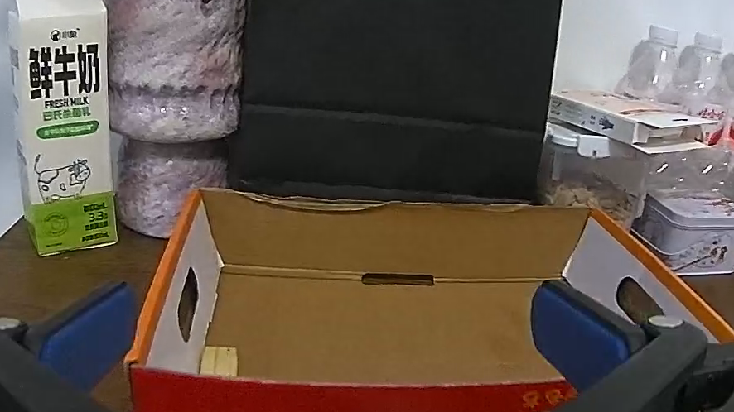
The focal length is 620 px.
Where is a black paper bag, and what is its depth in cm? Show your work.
Pixel: (404, 2)
Endpoints: (247, 22), (553, 60)
Apparent size = sqrt((553 - 247)**2 + (60 - 22)**2) = 308 px
Real size ~ 24.9 cm
Distance from the camera = focal length * real size / apparent size = 620 * 24.9 / 308 = 50.1 cm
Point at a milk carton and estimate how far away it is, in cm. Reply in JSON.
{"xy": [59, 16], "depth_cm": 43.0}
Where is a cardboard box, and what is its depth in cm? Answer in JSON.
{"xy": [377, 327], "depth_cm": 42.3}
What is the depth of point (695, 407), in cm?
7.9
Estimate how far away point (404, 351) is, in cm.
39.5
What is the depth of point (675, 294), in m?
0.354
